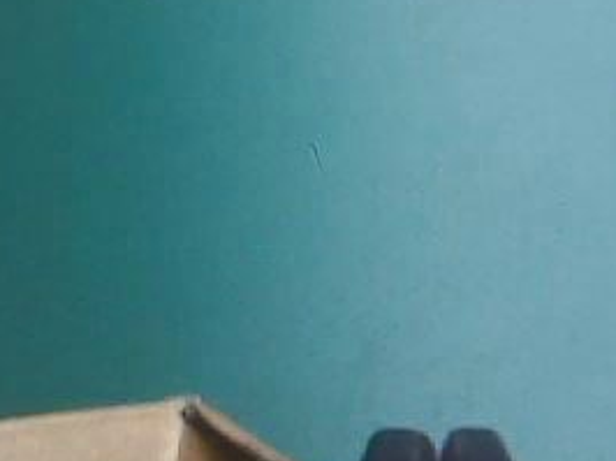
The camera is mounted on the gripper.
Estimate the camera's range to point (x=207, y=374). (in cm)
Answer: 44.5 cm
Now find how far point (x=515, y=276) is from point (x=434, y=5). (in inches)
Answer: 5.4 in
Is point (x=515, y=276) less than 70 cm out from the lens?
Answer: yes
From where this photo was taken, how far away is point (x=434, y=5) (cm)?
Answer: 49.8 cm
